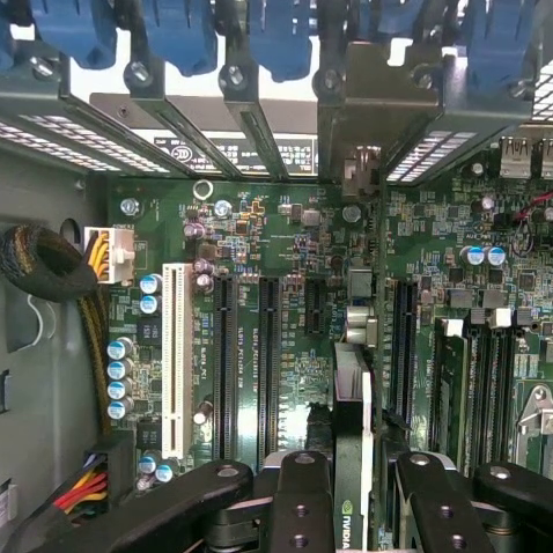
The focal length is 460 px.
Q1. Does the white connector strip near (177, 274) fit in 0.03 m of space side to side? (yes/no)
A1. yes

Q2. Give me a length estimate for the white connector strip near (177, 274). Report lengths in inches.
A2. 3.3 in

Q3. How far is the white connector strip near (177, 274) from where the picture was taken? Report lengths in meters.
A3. 0.196 m

